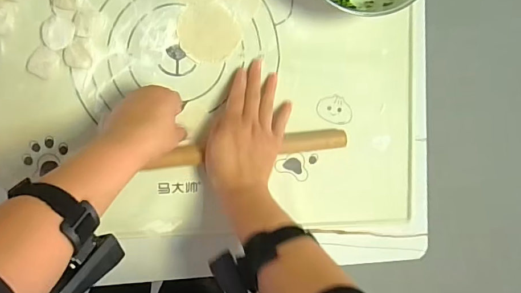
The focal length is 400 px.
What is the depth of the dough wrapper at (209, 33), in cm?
54.8
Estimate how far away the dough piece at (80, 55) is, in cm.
52.5
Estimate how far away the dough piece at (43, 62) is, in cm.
52.0
